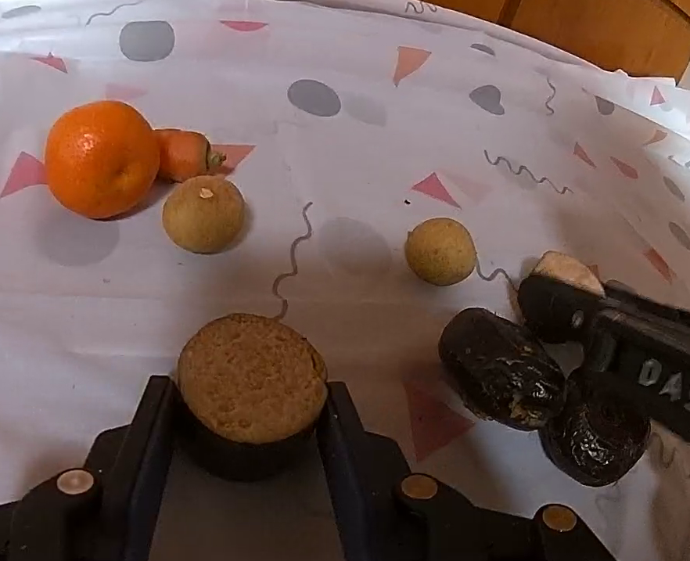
> Give the 3D distance separating the spot at pixel column 25, row 245 and the round tan fruit at column 439, row 251.
A: 20.3 centimeters B: 14.4 centimeters C: 40.1 centimeters D: 28.5 centimeters
B: 14.4 centimeters
> Does the spot at pixel column 120, row 393 fall at a range of less than 4.5 centimeters from the camera?
A: Yes B: No
B: No
> Less than 40 centimeters from the camera: is that where the spot at pixel column 486, row 221 is?
A: Yes B: No
A: Yes
> How far away does the small carrot at column 185, row 153 sit from the point where this was shot?
A: 35.7 centimeters B: 16.5 centimeters C: 11.3 centimeters D: 24.3 centimeters
B: 16.5 centimeters
> What's the range from the camera to the big orange at column 102, row 160?
A: 8.1 centimeters B: 21.6 centimeters C: 13.2 centimeters
C: 13.2 centimeters
> Compared with the spot at pixel column 637, row 94, is the round tan fruit at column 439, row 251 closer to the camera?
A: No B: Yes
B: Yes
